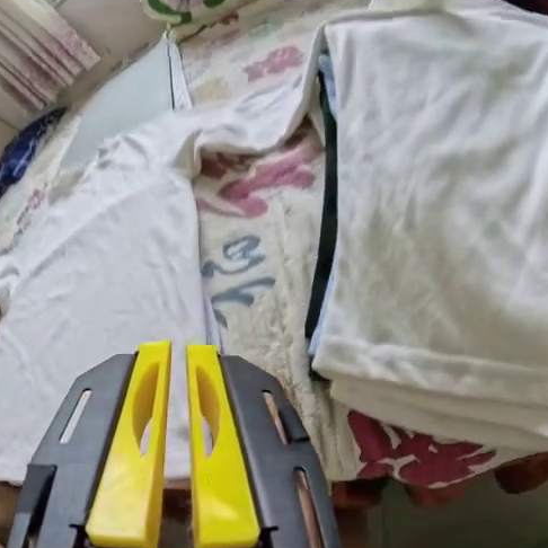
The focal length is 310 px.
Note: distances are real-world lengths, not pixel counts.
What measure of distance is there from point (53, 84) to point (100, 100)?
2.593 feet

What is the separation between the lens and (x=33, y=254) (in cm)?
61.1

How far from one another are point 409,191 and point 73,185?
0.791 metres

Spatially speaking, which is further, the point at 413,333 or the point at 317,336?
the point at 317,336

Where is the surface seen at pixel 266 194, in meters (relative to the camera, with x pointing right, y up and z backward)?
(-0.007, 0.107, -0.435)

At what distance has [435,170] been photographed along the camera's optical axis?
21.2 cm

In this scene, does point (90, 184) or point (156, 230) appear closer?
point (156, 230)

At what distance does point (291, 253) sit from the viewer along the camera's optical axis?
354 millimetres

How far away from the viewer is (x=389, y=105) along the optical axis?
0.828 ft

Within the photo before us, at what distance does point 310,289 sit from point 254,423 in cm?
24.6

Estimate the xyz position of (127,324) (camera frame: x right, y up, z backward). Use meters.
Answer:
(-0.181, -0.059, -0.364)

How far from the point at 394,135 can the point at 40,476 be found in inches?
11.40

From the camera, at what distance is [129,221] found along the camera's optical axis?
482 mm

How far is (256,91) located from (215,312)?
481 millimetres

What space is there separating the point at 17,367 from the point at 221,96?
694mm

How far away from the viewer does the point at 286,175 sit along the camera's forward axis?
0.431 m

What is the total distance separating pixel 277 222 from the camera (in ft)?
1.295

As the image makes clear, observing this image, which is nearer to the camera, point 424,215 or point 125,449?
point 125,449

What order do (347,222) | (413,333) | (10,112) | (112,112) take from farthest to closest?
(10,112) → (112,112) → (347,222) → (413,333)

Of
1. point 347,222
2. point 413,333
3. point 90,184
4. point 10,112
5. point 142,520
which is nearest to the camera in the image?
point 142,520

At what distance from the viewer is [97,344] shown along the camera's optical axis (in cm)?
36.6

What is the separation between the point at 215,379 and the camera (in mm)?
93

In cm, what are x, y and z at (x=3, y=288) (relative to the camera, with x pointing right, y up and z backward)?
(-65.3, 0.0, -59.0)
